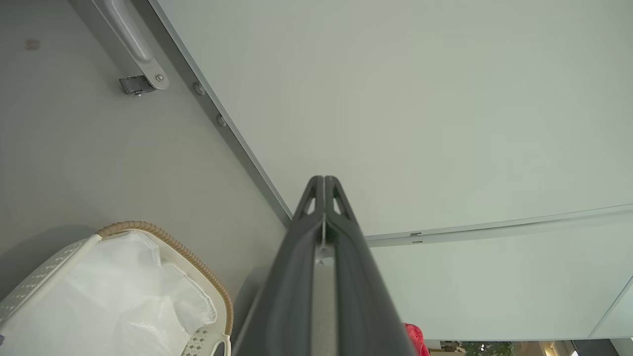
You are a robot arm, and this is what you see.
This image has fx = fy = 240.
Prompt: farther from camera: the surface at (373,208) or the surface at (373,150)? Tell me briefly.
Response: I'd go with the surface at (373,208).

Prompt: Estimate how far the surface at (247,298) lies from the surface at (373,150) in the physical scene. Tell me briefly.
Response: That's roughly 0.554m.

Prompt: Say the depth of the surface at (170,95). Tell me briefly.
Response: It's about 0.590m away.

Prompt: I want to know how far the surface at (373,208) is from the surface at (272,242). Tell me briefly.
Response: roughly 0.375m

Prompt: In terms of distance to the camera, which is greater: the surface at (272,242) or the surface at (247,298)? Tell me briefly.
Response: The surface at (272,242).

Prompt: What's the distance to the surface at (325,113) from the camera position? Tell me briefly.
Response: Maybe 0.609m.

Prompt: How far does the surface at (325,113) sit from the surface at (170,95)? Tell me briefly.
Response: About 0.389m apart.

Prompt: What's the depth of the surface at (286,53) in this frame? Tell me briefly.
Response: It's roughly 0.534m from the lens.

